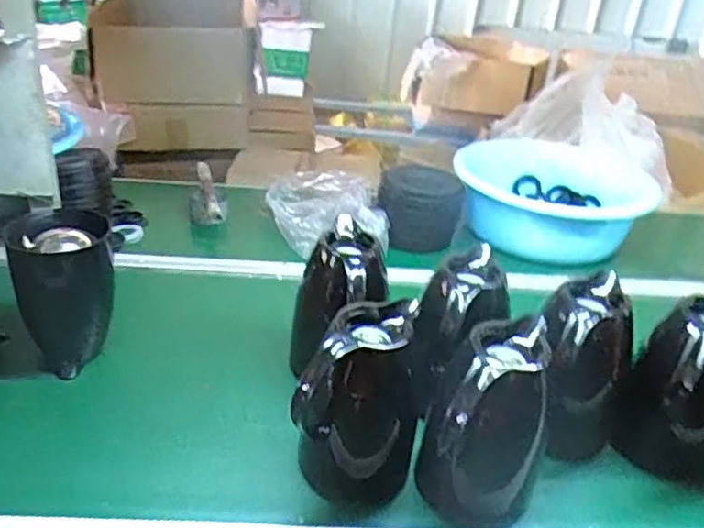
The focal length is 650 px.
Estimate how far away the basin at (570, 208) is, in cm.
130.0
